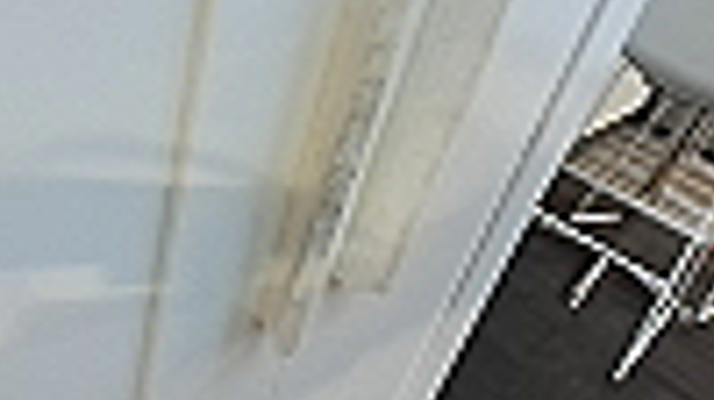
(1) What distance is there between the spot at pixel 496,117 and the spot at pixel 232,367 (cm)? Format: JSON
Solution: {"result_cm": 26.1}
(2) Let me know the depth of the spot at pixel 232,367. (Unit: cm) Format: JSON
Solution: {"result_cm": 36.1}
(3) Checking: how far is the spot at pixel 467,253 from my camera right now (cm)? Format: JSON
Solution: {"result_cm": 60.6}
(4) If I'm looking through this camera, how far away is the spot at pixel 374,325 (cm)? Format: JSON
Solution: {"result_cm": 51.2}
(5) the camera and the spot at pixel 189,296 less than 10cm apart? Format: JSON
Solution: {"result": false}
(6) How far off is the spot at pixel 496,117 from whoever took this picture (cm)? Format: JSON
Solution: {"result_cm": 47.9}
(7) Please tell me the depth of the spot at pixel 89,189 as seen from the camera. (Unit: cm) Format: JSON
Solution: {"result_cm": 21.4}
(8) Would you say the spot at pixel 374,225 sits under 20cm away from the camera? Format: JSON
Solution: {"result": false}
